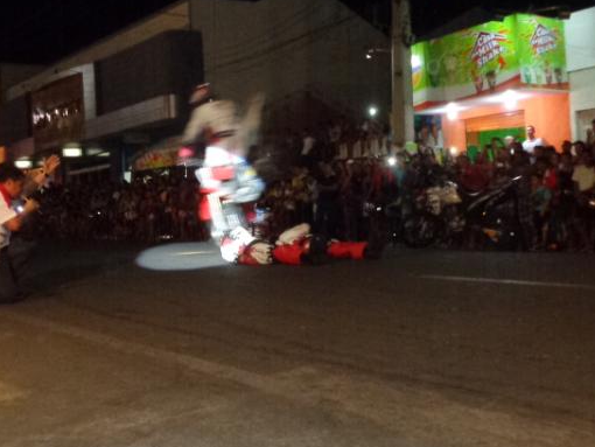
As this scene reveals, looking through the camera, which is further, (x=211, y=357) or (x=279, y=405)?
(x=211, y=357)

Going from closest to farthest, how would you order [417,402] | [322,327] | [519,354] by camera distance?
[417,402] → [519,354] → [322,327]

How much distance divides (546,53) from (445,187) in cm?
556

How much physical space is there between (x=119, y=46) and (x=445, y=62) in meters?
16.8

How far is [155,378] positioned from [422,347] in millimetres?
1964

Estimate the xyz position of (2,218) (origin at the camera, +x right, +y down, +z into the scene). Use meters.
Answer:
(-3.35, -0.05, 9.59)

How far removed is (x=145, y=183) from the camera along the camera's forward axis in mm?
24953

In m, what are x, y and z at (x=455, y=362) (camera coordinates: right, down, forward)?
(1.08, 0.95, 5.72)

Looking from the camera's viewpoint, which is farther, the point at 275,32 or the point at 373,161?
the point at 275,32

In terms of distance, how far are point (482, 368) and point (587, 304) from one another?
2.47 m

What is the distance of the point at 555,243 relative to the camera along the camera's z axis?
12916mm

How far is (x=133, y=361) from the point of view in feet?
20.5

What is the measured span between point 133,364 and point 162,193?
56.1 ft

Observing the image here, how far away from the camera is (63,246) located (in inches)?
858

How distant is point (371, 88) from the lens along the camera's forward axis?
31752 mm

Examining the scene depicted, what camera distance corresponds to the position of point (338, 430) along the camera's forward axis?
4.44 meters

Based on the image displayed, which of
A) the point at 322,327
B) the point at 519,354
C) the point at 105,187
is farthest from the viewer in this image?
the point at 105,187

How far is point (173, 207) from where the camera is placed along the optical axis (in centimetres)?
2220

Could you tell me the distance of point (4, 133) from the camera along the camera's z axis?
43235 millimetres

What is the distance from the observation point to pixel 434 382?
5.27 metres

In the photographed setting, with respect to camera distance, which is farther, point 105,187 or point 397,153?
point 105,187

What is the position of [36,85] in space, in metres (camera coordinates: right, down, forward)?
(-12.22, -6.45, 39.36)

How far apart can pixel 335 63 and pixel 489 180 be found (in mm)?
17010
